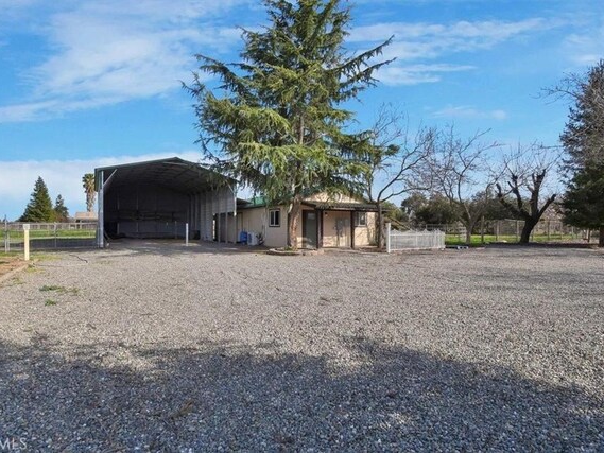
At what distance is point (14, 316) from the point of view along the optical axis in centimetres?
652

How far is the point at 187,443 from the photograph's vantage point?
2830 millimetres

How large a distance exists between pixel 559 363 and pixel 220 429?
346 centimetres

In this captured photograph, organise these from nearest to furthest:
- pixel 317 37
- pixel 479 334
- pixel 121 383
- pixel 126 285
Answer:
pixel 121 383 → pixel 479 334 → pixel 126 285 → pixel 317 37

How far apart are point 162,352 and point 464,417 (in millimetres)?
3139

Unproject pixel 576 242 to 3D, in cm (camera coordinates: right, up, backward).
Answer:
(2030, -117, -3199)

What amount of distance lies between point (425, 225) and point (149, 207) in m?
27.3

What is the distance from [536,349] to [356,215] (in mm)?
22147

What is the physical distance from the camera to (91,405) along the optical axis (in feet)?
11.1

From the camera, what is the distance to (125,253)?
20.6m

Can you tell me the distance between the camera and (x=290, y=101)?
63.9 feet

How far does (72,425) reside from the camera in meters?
3.04

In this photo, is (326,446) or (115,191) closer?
(326,446)

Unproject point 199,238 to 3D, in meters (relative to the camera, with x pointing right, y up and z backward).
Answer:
(-9.04, -1.02, -37.79)

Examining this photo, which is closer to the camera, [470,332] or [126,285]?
[470,332]

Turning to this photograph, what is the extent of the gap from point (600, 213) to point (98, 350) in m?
27.6

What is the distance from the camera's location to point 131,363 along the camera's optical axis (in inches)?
172

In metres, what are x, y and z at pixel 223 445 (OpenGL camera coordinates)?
(-0.51, -1.43, -2.82)

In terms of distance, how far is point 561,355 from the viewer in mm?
4627

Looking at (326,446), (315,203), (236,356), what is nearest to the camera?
(326,446)

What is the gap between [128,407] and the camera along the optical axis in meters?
3.34

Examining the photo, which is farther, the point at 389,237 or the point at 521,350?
the point at 389,237

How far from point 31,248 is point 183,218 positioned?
65.1 feet
